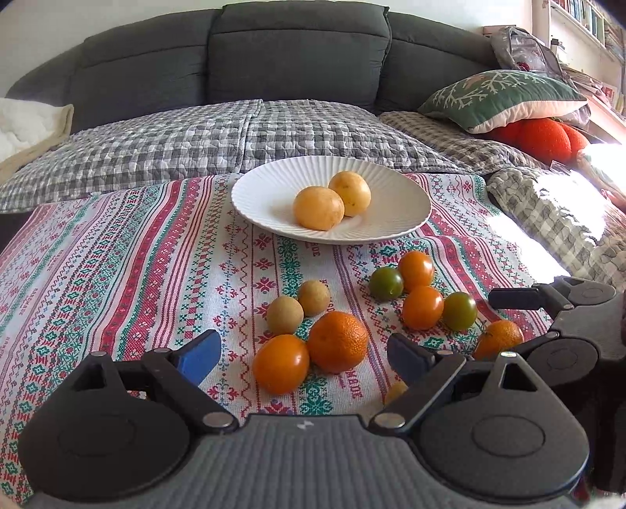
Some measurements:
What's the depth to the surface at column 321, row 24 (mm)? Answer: 678 mm
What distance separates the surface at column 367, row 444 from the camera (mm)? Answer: 52 mm
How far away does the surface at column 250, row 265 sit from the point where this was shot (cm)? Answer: 26.1 cm
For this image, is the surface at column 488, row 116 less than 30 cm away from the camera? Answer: No
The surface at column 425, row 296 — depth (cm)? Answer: 19.7 cm
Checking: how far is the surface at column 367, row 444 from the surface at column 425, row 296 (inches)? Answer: 6.4 in
